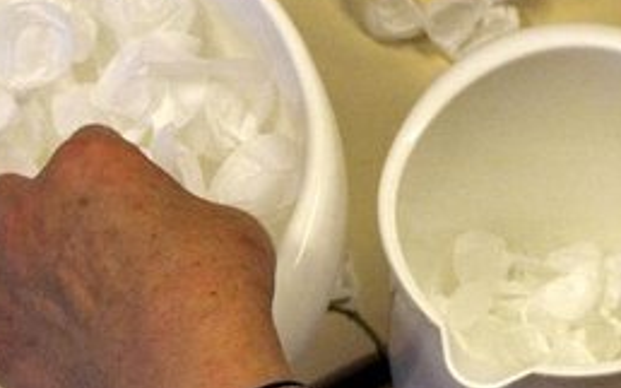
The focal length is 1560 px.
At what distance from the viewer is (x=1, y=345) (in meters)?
0.51

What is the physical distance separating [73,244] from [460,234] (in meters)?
0.19

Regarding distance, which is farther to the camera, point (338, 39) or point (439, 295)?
point (338, 39)

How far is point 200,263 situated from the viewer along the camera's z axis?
474 mm

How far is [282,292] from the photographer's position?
1.73 ft

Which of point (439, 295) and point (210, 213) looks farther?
point (439, 295)

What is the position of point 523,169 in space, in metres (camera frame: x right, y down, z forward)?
(0.09, -0.01, 0.63)

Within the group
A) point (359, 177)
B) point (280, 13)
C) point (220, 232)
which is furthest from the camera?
point (359, 177)

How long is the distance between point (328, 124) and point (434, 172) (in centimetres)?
7

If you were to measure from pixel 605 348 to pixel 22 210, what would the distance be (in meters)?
0.23

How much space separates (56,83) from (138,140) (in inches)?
1.7

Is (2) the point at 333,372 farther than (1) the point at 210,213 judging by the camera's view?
Yes

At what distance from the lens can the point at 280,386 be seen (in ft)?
1.50

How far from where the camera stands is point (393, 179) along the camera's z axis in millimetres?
559

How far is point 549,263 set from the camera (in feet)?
2.08

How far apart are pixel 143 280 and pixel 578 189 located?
0.24 m

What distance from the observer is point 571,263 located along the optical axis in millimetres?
630

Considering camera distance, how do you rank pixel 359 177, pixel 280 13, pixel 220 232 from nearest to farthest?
pixel 220 232 → pixel 280 13 → pixel 359 177

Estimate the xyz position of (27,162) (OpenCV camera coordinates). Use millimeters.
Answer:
(-105, -12, 597)

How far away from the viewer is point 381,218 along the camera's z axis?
55cm

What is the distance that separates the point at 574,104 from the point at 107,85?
0.59ft

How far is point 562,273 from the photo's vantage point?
0.63 meters

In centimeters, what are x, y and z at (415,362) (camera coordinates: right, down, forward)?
(4, 6, 56)
